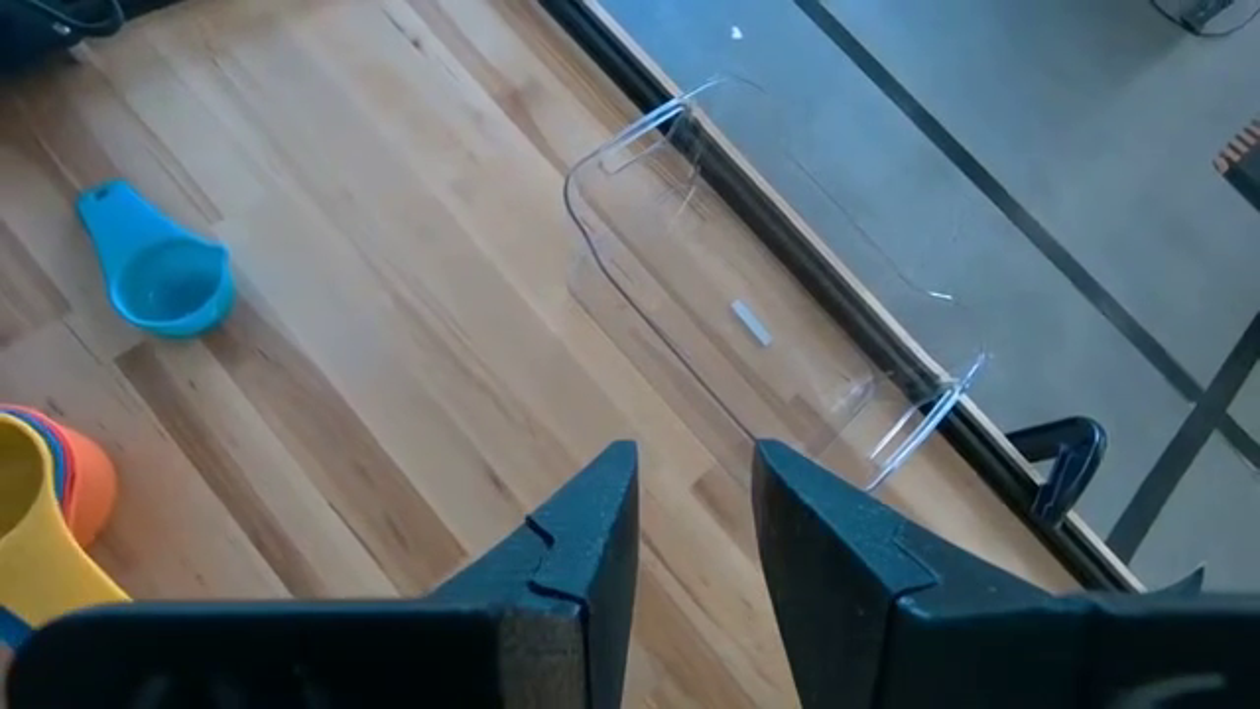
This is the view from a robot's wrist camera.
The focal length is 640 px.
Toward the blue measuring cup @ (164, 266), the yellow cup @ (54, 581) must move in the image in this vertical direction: up.
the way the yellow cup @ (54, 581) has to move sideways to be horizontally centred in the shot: right.
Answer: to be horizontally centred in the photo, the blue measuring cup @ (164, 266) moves right.
